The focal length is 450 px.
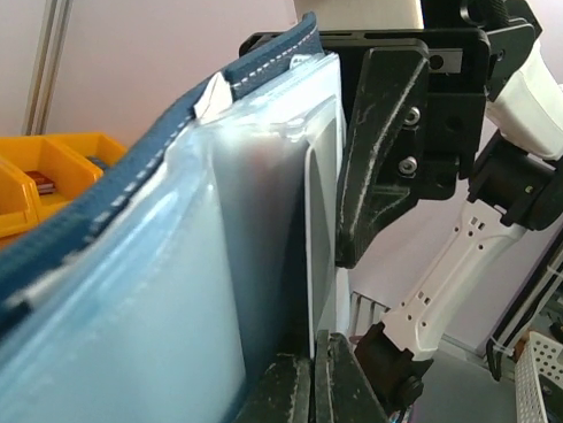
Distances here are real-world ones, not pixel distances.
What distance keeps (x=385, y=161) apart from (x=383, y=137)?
0.03 m

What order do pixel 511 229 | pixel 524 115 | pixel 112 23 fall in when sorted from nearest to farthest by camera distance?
pixel 524 115
pixel 511 229
pixel 112 23

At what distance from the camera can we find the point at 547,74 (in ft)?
1.11

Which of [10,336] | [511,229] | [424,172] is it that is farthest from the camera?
[511,229]

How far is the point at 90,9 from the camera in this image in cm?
82.6

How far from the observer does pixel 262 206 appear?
83 mm

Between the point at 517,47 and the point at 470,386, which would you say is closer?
the point at 517,47

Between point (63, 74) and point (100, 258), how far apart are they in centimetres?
95.7

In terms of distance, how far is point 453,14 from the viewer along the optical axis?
250 millimetres

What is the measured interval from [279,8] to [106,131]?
41.9cm

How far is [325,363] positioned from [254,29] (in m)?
0.77

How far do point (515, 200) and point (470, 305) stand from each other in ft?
1.44

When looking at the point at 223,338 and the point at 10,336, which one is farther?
the point at 223,338

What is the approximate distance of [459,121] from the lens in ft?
0.58

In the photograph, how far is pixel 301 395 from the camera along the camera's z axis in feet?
0.22

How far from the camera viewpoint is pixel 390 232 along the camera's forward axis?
2.736ft

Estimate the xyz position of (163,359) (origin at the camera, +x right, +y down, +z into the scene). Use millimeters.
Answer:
(-17, 21, 66)

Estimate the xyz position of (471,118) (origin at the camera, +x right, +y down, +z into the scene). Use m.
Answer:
(0.077, -0.037, 0.176)

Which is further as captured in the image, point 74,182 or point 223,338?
point 74,182

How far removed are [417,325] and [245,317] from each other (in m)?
0.47

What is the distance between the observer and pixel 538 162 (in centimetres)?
43.6

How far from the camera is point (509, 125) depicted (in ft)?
1.22

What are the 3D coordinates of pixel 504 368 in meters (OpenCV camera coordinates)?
(0.423, 0.297, 0.831)
